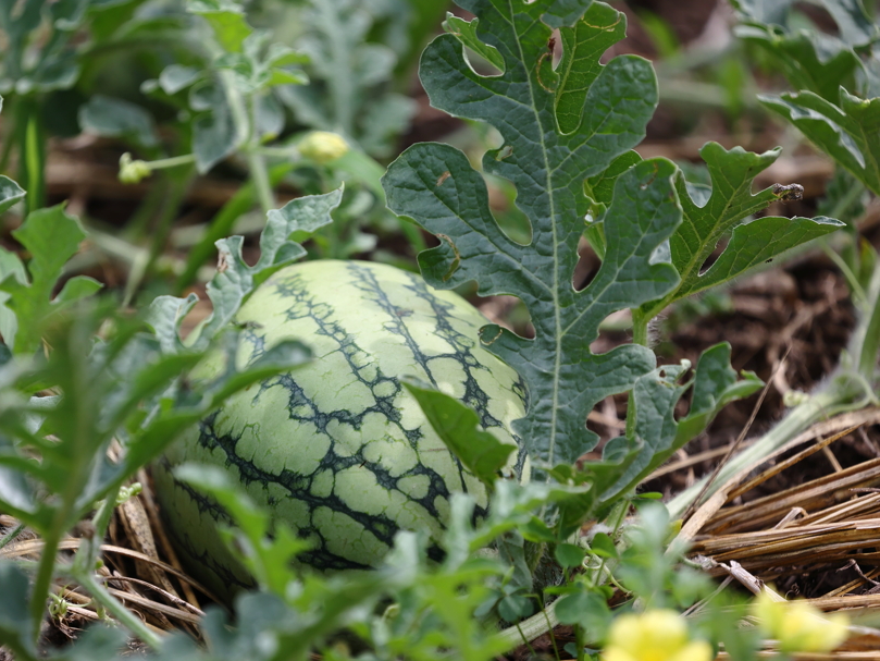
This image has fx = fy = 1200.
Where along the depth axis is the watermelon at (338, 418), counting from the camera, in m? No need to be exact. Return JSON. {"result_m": 0.57}
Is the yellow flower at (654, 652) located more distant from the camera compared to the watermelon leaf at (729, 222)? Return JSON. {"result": false}
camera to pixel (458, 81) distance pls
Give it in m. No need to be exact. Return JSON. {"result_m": 0.57}
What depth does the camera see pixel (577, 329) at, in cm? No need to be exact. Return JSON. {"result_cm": 56}
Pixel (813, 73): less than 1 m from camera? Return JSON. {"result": true}
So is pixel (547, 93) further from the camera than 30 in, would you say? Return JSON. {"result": false}
